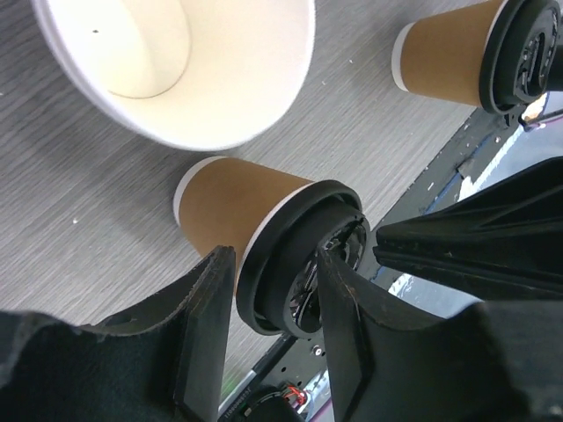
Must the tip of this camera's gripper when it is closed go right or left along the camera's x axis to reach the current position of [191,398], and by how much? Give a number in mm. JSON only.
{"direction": "left", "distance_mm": 17}

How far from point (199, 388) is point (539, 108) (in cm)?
69.8

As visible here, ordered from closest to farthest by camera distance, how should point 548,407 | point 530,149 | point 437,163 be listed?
point 548,407 → point 437,163 → point 530,149

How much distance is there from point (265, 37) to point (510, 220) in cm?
11.7

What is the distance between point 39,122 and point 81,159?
0.026 metres

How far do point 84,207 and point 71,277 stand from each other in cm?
4.4

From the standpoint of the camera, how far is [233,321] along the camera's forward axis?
0.298 m

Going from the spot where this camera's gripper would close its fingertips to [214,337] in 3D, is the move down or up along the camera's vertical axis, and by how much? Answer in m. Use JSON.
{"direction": "down", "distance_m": 0.019}

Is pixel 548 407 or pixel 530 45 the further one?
pixel 530 45

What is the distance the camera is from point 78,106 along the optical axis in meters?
0.182

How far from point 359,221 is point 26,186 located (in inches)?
6.80

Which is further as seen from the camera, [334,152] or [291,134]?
[334,152]

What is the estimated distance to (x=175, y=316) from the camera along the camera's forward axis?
7.4 cm

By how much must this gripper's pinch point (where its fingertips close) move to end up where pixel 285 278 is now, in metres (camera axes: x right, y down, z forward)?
(0.005, 0.010, -0.002)

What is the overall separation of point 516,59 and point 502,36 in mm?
19

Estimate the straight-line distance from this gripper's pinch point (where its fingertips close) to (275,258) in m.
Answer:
0.002

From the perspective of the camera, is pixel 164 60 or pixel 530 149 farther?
pixel 530 149

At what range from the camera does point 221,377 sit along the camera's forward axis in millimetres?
118

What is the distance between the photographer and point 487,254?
0.108 metres

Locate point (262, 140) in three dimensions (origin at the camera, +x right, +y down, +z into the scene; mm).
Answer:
(-15, -54, 259)

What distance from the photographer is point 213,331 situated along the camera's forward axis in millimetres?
102

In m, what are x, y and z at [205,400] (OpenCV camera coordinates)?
(-0.021, 0.050, 0.092)

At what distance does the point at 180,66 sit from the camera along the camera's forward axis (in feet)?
0.615

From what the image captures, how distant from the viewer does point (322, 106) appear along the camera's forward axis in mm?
285

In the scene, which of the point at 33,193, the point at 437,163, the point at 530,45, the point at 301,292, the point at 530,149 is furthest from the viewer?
the point at 530,149

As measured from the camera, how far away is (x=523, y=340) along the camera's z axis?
0.107ft

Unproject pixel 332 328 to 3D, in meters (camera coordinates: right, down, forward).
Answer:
(0.016, 0.036, 0.109)
